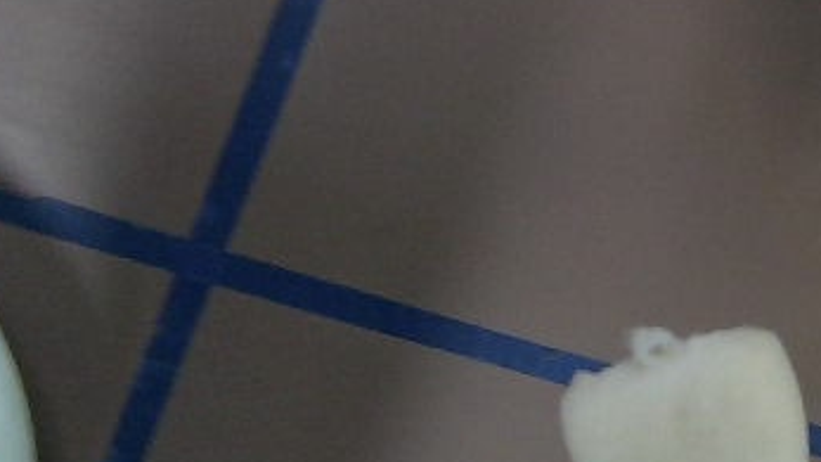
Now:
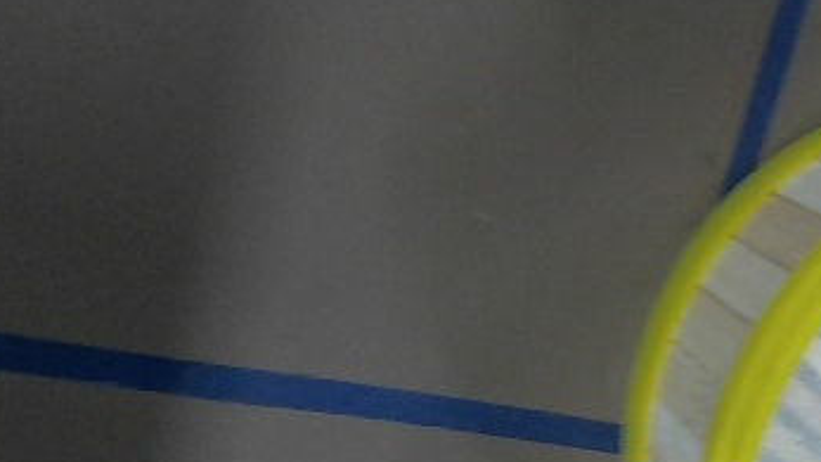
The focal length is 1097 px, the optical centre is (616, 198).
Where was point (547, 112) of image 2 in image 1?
out of view
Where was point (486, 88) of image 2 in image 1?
out of view
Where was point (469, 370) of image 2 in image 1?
hidden
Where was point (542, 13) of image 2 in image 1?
out of view
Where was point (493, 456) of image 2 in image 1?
out of view
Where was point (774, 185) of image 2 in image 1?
out of view
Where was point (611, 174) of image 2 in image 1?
out of view
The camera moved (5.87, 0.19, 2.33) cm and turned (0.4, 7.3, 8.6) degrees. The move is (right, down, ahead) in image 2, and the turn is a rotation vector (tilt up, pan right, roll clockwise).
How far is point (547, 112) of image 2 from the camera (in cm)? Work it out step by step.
Same point in image 1: out of view, so can't triangulate
Depth ≈ 31.1 cm
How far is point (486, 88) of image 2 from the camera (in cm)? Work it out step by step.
Same point in image 1: out of view, so can't triangulate
Depth ≈ 30.3 cm
